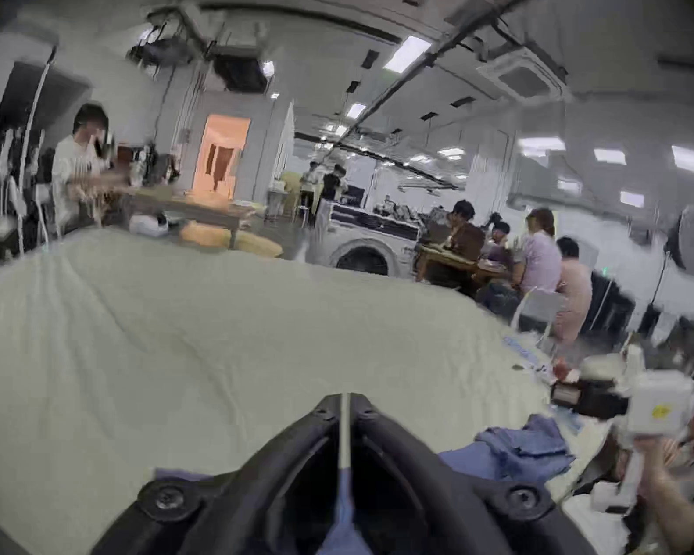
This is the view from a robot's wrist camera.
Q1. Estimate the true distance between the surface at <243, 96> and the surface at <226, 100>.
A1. Around 43.7 centimetres, point to point.

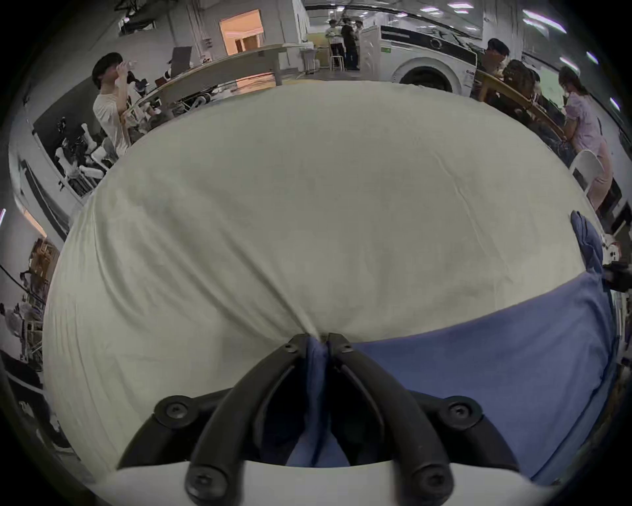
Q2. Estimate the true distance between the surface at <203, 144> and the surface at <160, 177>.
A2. Around 9.2 centimetres, point to point.

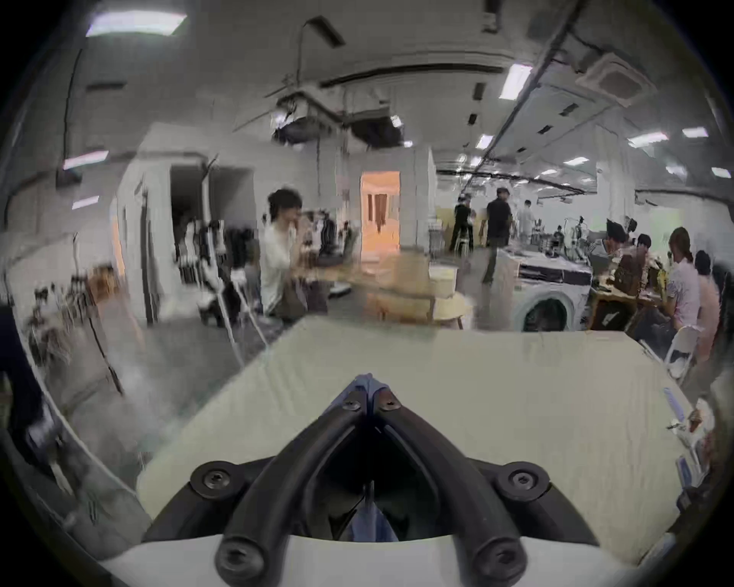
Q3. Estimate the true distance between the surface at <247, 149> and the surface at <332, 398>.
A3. Around 491.0 centimetres, point to point.

